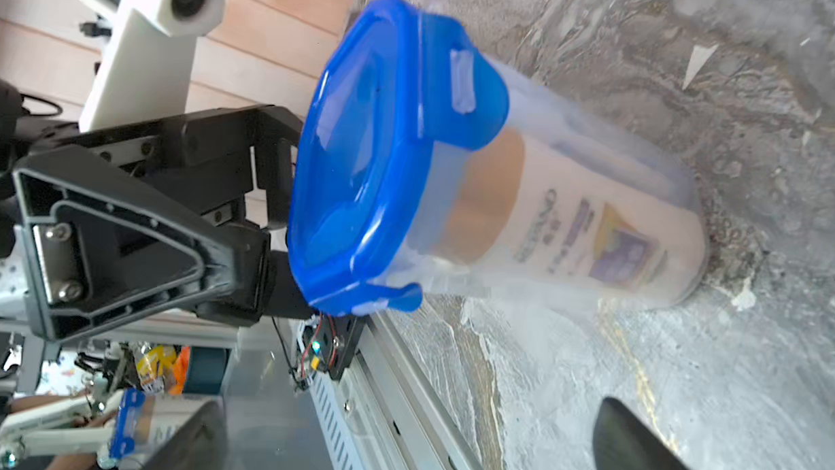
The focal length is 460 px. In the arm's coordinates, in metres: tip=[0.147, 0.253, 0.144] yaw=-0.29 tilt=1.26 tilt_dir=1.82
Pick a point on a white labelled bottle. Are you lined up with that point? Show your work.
White labelled bottle: pixel (585, 224)
Where the gripper would land if lowered straight down: (747, 431)
Gap right in the image ≈ 0.005 m, after correcting for the viewing angle (in raw pixels, the point is left of the landing spot)
Gap up in the image ≈ 0.052 m
Image right, in the arm's axes = (cos(yaw), sin(yaw)) = (cos(-0.29), sin(-0.29)) = (0.958, -0.286)
Image up, in the arm's axes = (-sin(yaw), cos(yaw)) = (0.286, 0.958)
Move = gap right * image right + gap up * image up = 0.005 * (0.958, -0.286) + 0.052 * (0.286, 0.958) = (0.020, 0.048) m
Target = tip + move = (0.147, 0.253) + (0.020, 0.048) = (0.167, 0.301) m
Length of the move = sqrt(0.020^2 + 0.048^2) = 0.052 m
Lined up (within 0.02 m)? 0.052 >= 0.02, so no
